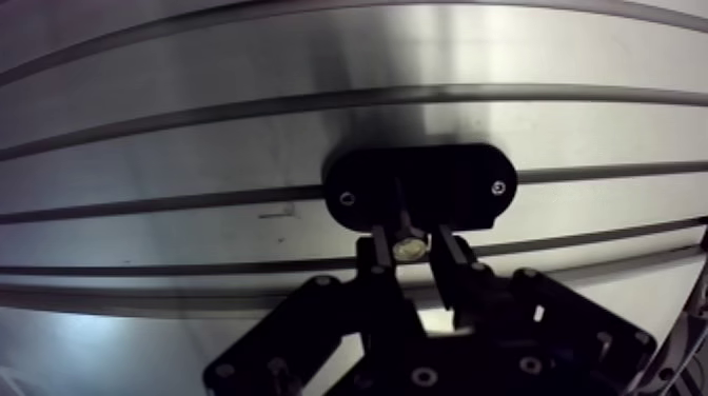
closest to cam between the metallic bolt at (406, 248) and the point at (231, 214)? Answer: metallic bolt at (406, 248)
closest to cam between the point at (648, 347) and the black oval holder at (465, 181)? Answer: point at (648, 347)
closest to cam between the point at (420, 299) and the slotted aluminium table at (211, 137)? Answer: slotted aluminium table at (211, 137)
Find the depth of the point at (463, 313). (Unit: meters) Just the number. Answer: 0.133
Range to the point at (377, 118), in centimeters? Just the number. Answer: 19.8
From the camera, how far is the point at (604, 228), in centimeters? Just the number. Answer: 23.0
